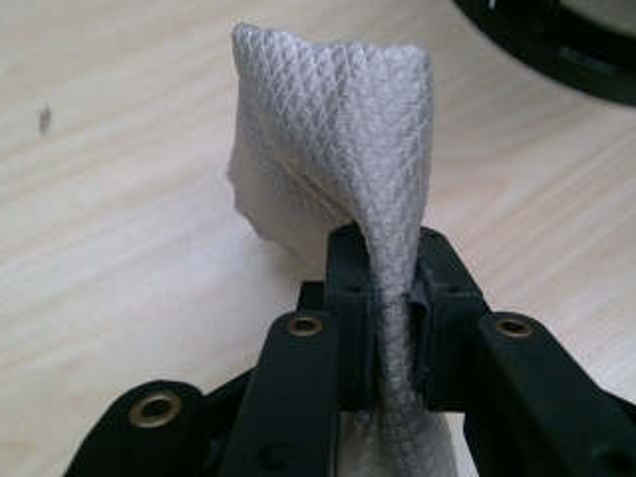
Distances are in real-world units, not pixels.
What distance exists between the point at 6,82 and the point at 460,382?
0.27 metres

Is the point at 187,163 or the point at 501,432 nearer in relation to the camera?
the point at 501,432

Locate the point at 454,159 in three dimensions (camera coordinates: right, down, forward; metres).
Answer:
(0.070, -0.040, 0.215)

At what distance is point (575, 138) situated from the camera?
0.714 ft

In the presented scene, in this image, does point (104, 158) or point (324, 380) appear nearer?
point (324, 380)

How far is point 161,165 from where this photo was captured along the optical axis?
21.9 centimetres

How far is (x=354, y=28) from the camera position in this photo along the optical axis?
24.4 centimetres

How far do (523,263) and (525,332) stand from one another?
143 millimetres

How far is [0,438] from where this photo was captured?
0.18 meters

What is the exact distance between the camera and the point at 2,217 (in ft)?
0.70

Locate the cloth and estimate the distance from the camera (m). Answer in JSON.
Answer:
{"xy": [340, 130], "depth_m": 0.086}

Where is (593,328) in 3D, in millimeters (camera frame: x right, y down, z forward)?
(125, 41, 186)

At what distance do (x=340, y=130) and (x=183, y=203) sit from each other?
14.4 cm

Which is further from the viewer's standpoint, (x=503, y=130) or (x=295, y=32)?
(x=295, y=32)

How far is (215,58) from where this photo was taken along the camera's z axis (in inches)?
9.41

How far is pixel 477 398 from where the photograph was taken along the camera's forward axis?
0.238 ft

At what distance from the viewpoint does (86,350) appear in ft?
0.63

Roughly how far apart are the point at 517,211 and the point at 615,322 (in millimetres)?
66
